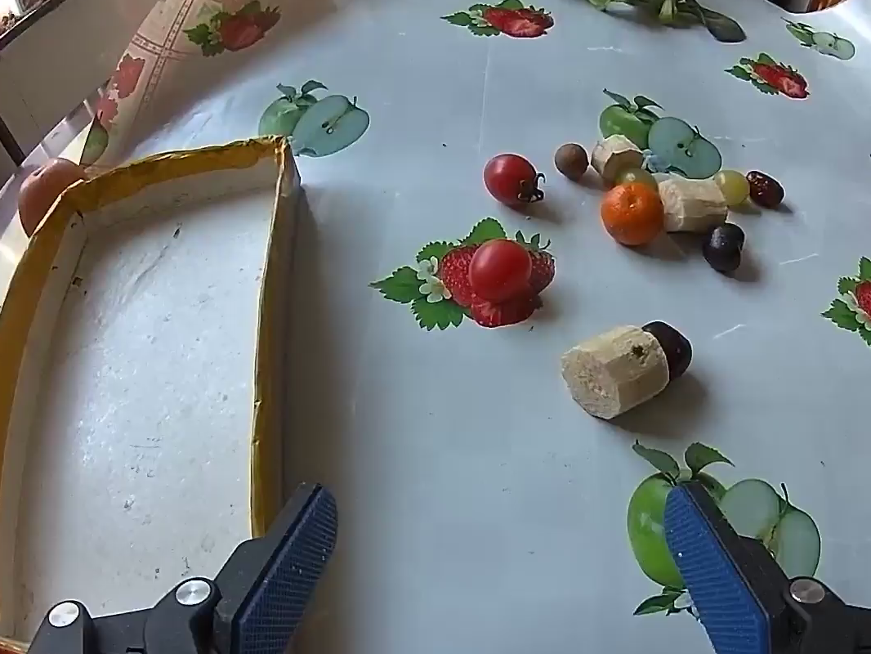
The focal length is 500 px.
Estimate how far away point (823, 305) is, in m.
0.256
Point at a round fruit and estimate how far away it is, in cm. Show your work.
Position in the image: (631, 206)
Opposite edges: (600, 213), (663, 213)
Size in the image = 663 - 600 = 63 px
Real size: about 3.5 cm
Distance = focal length * real size / size in the image = 500 * 3.5 / 63 = 27.8 cm
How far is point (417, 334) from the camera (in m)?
0.247
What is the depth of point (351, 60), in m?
0.346
